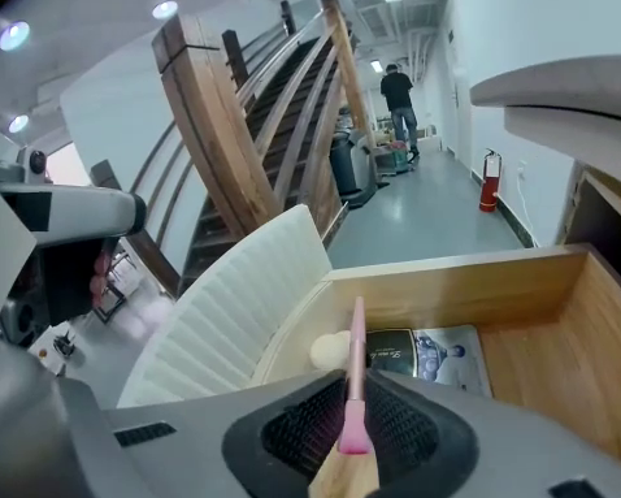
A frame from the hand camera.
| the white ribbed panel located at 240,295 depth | 13.6 centimetres |
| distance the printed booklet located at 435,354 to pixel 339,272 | 13.2 centimetres |
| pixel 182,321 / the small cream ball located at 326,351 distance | 11.4 centimetres |
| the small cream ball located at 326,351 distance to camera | 15.8 centimetres |
